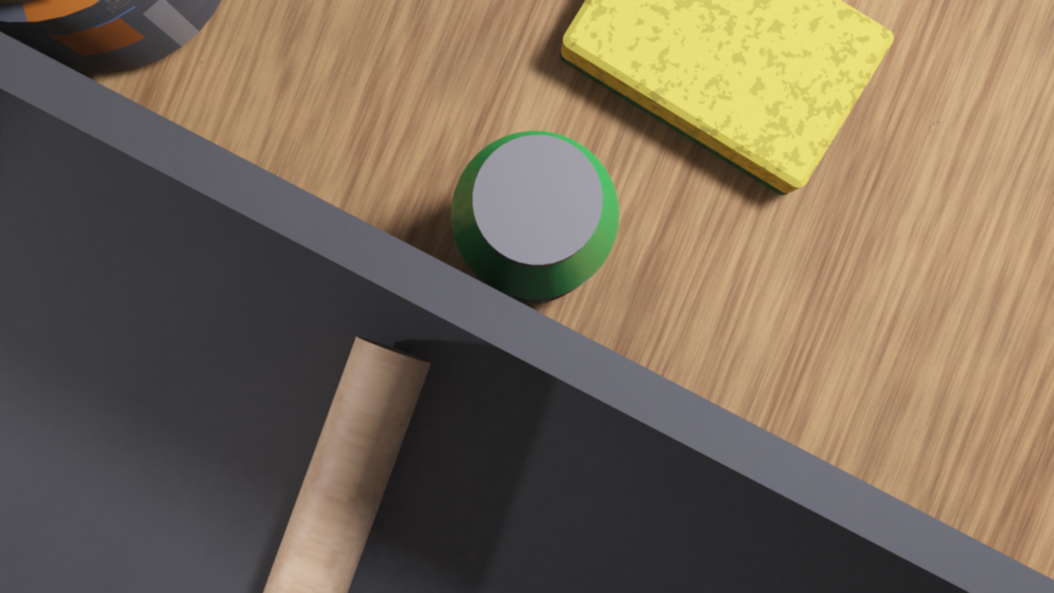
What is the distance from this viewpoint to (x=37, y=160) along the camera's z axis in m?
0.427

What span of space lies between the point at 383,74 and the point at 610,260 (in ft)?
0.317

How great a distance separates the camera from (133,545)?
424 millimetres

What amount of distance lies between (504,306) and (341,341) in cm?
17.6

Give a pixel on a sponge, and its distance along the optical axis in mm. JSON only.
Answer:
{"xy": [735, 73], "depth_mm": 405}

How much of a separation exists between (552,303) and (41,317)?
0.546ft

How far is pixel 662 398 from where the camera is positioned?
0.260 m

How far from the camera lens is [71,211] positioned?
42.6cm

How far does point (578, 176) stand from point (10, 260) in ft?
0.720

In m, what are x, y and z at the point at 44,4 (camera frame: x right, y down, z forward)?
(-0.129, -0.078, 0.351)

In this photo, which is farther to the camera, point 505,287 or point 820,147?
point 820,147

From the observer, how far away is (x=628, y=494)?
426 millimetres

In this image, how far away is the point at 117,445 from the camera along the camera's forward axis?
42.5cm

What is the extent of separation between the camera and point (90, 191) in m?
0.427

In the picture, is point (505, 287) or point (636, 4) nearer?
point (505, 287)

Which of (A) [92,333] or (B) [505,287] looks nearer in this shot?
(B) [505,287]

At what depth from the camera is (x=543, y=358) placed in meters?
0.260

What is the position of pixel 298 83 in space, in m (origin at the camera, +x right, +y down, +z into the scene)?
(-0.075, -0.070, 0.431)
